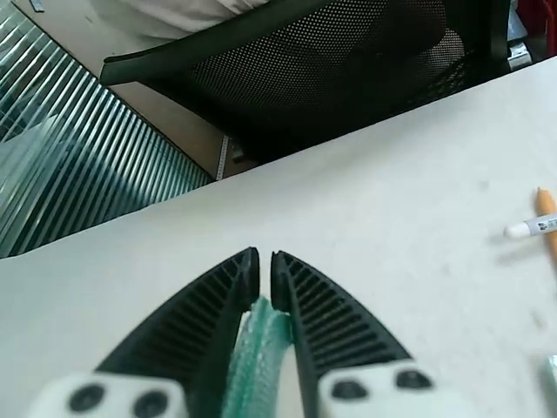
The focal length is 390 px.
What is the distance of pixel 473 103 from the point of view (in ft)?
1.16

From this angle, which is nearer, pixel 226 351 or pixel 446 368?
pixel 226 351

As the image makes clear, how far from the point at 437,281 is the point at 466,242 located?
0.122ft

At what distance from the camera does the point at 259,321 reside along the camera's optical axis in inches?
5.28

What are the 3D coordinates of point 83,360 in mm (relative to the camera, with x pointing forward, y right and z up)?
(382, -200, -147)

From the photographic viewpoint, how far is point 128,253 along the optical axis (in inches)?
17.15

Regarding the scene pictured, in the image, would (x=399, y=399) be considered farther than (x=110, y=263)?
No

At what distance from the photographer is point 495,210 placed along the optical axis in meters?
0.29

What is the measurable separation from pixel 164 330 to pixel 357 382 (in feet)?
0.16

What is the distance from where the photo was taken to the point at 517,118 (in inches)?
12.90

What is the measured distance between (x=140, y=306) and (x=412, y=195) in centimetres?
27.7

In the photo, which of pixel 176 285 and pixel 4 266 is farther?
pixel 4 266

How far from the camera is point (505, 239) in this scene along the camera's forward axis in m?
0.28

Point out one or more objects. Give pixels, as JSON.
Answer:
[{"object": "orange pencil", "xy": [546, 201]}, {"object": "black mesh chair", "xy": [347, 70]}, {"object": "white pen", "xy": [526, 229]}]

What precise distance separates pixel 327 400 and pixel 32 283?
52.3 centimetres

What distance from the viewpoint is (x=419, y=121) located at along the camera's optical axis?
14.48 inches

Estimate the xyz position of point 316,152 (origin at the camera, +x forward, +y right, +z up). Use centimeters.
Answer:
(40.0, 2.8, 5.8)

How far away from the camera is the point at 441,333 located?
26.5cm
